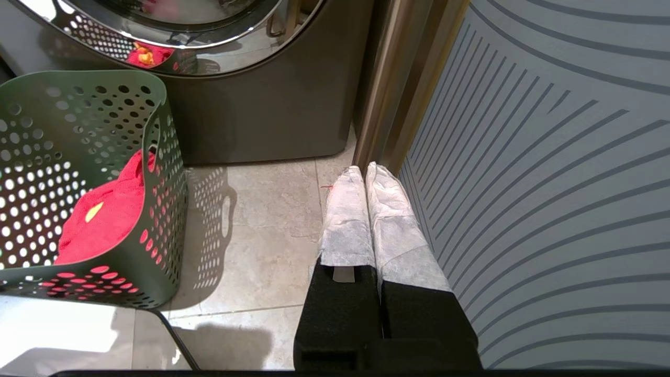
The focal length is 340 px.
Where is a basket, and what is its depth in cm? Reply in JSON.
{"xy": [78, 104], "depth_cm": 64.4}
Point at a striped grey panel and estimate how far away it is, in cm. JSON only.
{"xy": [549, 183], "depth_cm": 20.9}
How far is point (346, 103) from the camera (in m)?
0.782
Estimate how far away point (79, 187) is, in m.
0.735
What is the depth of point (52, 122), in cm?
64.5
